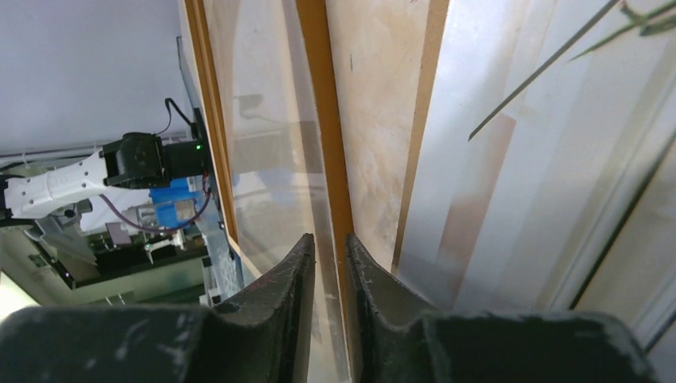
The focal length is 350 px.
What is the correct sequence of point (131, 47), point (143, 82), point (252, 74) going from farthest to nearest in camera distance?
1. point (143, 82)
2. point (131, 47)
3. point (252, 74)

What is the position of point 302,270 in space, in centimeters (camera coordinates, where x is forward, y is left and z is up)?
(10.3, 1.1, -2.3)

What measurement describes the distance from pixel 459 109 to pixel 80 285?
560.6 centimetres

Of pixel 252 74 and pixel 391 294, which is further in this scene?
pixel 252 74

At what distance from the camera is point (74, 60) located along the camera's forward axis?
2.239 ft

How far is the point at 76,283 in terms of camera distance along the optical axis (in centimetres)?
443.9

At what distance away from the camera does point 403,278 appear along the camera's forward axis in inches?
5.31

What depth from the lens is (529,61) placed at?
7.4cm

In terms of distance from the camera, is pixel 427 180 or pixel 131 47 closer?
pixel 427 180

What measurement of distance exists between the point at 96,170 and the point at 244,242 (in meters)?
0.299

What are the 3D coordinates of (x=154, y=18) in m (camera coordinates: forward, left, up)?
(0.682, 0.369, 0.350)

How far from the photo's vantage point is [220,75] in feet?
1.318

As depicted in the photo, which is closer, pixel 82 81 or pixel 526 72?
pixel 526 72

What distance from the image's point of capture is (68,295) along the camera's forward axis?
4457 millimetres

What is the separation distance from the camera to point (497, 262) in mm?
93

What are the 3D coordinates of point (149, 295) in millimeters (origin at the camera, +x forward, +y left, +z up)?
(4430, 2448, -1317)

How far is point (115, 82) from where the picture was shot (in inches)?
29.52

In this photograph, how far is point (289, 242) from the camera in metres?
0.262

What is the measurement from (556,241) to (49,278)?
5.826 meters

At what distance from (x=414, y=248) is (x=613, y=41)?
0.082 m

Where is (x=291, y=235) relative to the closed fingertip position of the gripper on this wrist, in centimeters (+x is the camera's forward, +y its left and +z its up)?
(10.8, 3.1, -1.1)

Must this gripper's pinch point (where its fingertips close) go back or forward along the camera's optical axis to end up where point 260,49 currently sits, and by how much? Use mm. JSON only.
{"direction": "forward", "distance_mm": 99}

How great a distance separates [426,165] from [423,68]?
30mm

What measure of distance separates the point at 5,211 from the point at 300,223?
1.999 feet

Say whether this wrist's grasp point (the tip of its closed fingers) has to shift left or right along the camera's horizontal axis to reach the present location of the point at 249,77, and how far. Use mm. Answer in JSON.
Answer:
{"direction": "left", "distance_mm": 71}

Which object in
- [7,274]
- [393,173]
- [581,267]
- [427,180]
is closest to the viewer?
[581,267]

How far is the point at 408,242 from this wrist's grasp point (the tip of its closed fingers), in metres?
0.037
